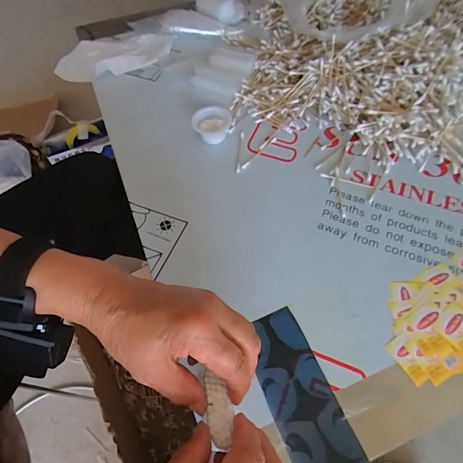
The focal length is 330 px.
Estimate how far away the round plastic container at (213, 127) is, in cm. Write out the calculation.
Opposite edges: (191, 122), (231, 122)
Physical size ≈ 5.8 cm
Size in pixels = 231 - 191 = 40 px
Depth = focal length * physical size / size in pixels = 330 * 5.8 / 40 = 47.9 cm
